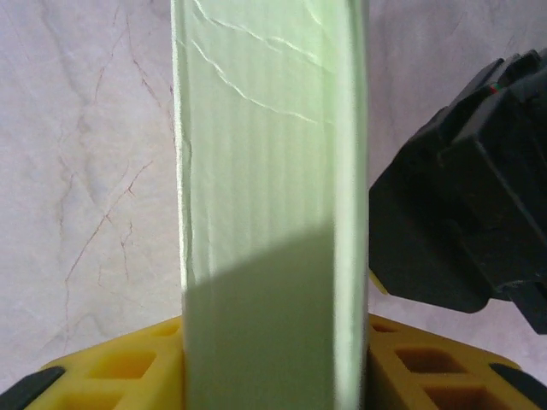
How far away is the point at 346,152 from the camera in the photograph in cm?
6.1

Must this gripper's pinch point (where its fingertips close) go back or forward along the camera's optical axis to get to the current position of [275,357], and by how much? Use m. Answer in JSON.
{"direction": "back", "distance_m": 0.029}

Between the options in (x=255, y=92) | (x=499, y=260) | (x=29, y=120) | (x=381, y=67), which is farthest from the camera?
(x=381, y=67)

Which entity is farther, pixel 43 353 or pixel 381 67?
pixel 381 67

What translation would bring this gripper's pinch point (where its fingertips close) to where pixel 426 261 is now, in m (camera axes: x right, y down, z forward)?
(0.053, -0.016, 0.024)

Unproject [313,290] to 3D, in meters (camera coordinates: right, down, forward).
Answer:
(0.008, 0.016, 0.062)

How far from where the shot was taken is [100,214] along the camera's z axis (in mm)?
142

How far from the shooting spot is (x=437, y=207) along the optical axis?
0.113m

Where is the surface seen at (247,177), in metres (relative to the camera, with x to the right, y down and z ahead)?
(-0.004, -0.006, 0.064)

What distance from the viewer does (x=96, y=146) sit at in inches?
5.52

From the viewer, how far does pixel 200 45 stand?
0.211ft

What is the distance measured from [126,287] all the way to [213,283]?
100mm

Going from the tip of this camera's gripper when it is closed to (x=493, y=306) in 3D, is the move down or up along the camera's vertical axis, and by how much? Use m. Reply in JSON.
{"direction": "down", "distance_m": 0.050}

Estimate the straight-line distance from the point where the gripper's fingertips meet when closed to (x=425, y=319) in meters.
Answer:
0.191

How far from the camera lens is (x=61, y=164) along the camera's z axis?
0.442 feet

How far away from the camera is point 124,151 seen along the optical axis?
0.145 m

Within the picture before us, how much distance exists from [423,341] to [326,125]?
5.1cm

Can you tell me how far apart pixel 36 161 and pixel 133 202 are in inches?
1.55

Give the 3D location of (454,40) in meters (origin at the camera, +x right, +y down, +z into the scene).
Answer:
(0.135, -0.122, 0.244)

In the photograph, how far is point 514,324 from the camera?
0.975ft

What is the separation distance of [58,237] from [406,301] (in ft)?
0.692

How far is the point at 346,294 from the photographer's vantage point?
6.2 cm

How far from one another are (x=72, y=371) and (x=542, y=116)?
0.408 ft

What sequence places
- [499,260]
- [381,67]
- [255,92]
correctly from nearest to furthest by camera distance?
[255,92], [499,260], [381,67]

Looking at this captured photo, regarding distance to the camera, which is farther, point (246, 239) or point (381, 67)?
point (381, 67)

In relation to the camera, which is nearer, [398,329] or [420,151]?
[398,329]

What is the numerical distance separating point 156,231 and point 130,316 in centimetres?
4.0
